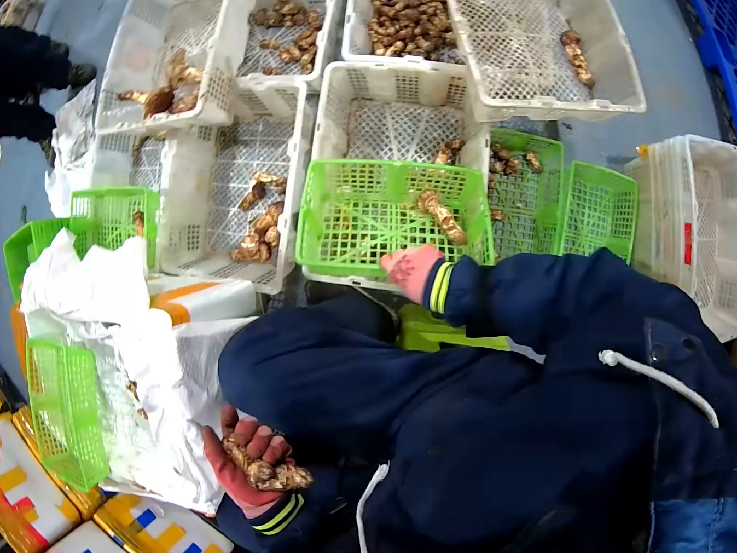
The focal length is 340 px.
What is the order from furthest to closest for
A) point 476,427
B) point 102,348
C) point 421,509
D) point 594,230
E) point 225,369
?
point 594,230, point 102,348, point 225,369, point 476,427, point 421,509

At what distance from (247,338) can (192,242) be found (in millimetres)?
553

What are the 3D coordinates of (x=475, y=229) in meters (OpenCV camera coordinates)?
(0.213, -0.091, 0.644)

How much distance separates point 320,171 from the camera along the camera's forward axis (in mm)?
634

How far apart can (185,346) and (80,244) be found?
0.636 meters

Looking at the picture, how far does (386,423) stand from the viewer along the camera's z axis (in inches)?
15.19

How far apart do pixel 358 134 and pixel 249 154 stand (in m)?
0.298

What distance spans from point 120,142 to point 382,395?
1.072 metres

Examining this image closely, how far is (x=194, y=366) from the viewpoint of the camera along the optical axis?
457mm

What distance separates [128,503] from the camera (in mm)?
669

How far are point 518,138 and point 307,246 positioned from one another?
511 millimetres

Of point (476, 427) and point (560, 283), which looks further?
point (560, 283)

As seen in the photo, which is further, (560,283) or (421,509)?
(560,283)

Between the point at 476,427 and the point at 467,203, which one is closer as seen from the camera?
the point at 476,427

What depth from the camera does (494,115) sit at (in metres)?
0.569

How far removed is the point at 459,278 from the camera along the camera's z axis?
0.438 metres

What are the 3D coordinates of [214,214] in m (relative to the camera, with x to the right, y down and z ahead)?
(-0.428, -0.171, 0.855)

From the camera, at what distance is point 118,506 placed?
64.0 cm

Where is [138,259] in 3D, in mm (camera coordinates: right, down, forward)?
(-366, -22, 446)

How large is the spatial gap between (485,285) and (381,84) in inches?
21.40

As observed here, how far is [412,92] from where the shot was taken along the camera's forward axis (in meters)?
0.713

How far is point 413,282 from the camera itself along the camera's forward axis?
483mm

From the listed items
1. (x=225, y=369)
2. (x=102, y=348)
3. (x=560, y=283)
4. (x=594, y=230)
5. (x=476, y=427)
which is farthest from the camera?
(x=594, y=230)
